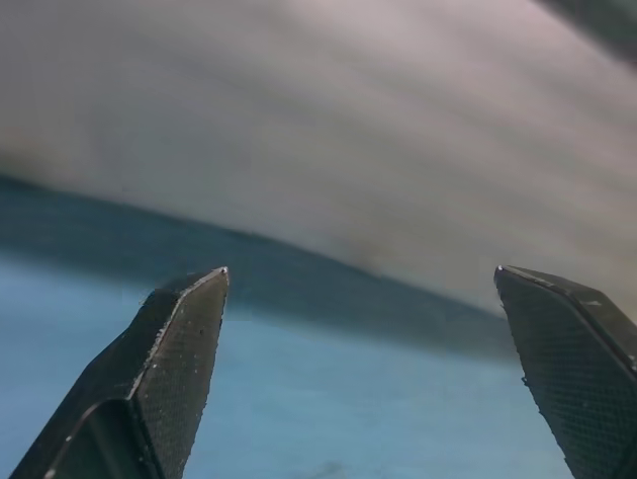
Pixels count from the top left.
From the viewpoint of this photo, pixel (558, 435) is 7.6 centimeters away.
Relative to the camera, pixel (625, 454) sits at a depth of 6.3 centimeters.
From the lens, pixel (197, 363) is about 8.3 centimeters away.
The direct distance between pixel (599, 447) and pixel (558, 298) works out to 2.6 centimeters.
